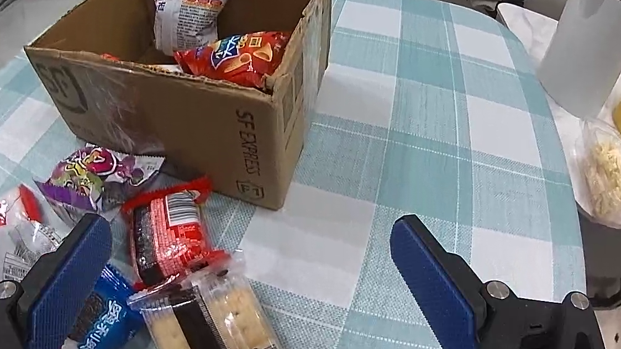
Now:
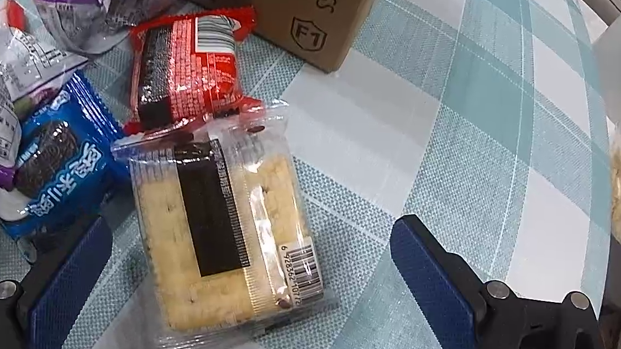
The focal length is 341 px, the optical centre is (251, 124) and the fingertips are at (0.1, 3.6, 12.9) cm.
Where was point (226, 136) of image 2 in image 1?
[203, 282]
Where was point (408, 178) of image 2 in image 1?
[353, 276]
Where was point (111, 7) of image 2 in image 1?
[103, 198]
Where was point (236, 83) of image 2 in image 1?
[202, 242]
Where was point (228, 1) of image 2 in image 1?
[187, 174]
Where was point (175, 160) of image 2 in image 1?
[171, 305]
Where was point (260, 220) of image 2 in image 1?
[235, 335]
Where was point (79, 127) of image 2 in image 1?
[102, 290]
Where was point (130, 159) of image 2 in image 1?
[141, 309]
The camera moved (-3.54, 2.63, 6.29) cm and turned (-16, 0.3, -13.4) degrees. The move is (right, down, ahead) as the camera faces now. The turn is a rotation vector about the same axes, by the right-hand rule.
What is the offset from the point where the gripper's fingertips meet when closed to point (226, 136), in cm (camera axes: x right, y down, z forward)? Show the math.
Match in image 1: (203, 282)
Lens distortion: too large to triangulate
Estimated depth ~ 14.3 cm
Right of the camera = (x - centre x) * depth / focal length = (226 - 251) * 14.3 / 341 = -1.0 cm
Down from the camera = (y - centre y) * depth / focal length = (136 - 124) * 14.3 / 341 = 0.5 cm
Offset = (right, down, depth) - fingertips = (-1.0, 0.5, 14.3) - (0.1, 3.6, 12.9) = (-1.1, -3.1, 1.4) cm
If I closed now, would that point be between the fingertips? no
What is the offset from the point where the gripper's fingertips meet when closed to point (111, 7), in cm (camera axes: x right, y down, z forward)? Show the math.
Match in image 1: (103, 198)
Lens distortion: too large to triangulate
Estimated depth ~ 16.8 cm
Right of the camera ~ -7.7 cm
Down from the camera ~ -6.5 cm
Offset = (right, down, depth) - fingertips = (-7.7, -6.5, 16.8) - (0.1, 3.6, 12.9) = (-7.8, -10.1, 3.9) cm
If I closed now, would that point be between the fingertips? no
